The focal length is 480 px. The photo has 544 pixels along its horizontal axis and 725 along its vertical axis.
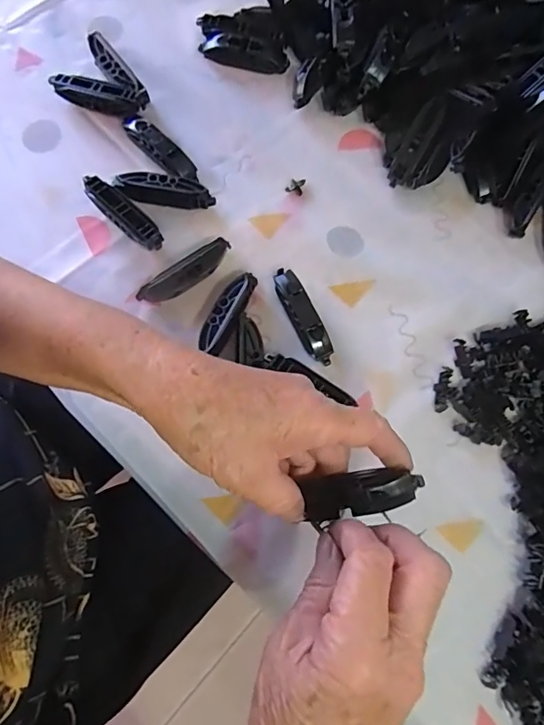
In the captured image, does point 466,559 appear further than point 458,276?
No

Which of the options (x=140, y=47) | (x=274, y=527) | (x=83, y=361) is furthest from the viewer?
(x=140, y=47)

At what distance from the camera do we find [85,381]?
239 mm

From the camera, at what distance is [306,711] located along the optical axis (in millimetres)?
195

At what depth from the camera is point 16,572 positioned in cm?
30.8

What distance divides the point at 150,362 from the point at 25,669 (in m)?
0.22

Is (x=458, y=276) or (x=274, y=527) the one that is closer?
(x=274, y=527)

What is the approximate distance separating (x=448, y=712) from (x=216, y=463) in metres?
0.25

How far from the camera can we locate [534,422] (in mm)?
356

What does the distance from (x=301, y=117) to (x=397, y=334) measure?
21.5 cm

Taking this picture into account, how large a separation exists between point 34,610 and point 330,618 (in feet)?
0.69

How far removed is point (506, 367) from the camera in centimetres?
37.2

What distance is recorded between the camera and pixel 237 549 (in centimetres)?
34.2

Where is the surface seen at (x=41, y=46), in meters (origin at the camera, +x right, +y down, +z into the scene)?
(-0.206, -0.283, 0.424)

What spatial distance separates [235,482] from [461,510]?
0.667 ft

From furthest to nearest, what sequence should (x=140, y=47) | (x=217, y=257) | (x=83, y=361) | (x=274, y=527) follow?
(x=140, y=47), (x=217, y=257), (x=274, y=527), (x=83, y=361)

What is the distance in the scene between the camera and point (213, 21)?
0.42 metres

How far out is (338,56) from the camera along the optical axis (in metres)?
0.40

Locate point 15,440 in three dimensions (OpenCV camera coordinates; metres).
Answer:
(-0.197, 0.059, 0.371)

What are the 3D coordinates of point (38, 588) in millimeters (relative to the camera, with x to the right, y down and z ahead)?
(-153, 149, 320)

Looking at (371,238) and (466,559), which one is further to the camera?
(371,238)

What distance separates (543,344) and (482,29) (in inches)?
10.17

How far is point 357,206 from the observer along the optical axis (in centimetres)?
40.4
